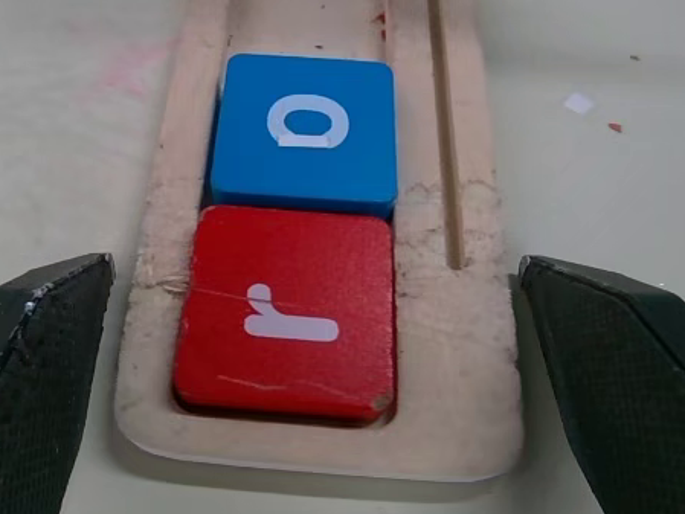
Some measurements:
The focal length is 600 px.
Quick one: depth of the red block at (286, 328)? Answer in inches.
3 inches.

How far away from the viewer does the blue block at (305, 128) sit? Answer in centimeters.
10 centimeters.

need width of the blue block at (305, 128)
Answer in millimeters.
31 millimeters.

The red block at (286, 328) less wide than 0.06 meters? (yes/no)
Yes.

